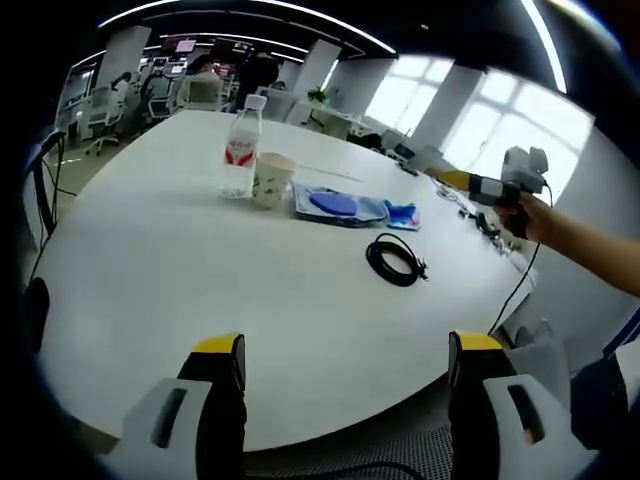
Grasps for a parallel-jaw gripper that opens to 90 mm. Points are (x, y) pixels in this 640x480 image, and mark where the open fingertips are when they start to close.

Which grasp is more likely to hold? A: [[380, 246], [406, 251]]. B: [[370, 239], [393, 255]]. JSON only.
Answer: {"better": "B", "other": "finger_hits_object"}

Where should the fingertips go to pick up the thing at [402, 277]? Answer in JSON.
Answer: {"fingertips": [[405, 269], [426, 287]]}

